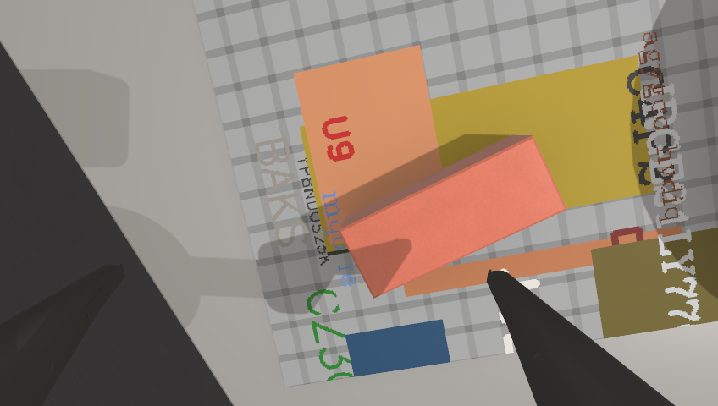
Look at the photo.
Looking at the spot at (243, 93) and the block at (451, 214), the one further back is the spot at (243, 93).
From the viewpoint of this photo, the spot at (199, 200) is 22.8 cm away.
The depth at the spot at (289, 295) is 23.1 cm.
The spot at (687, 184) appears at a camera distance of 20.9 cm.
The spot at (248, 41) appears at a camera distance of 21.5 cm.
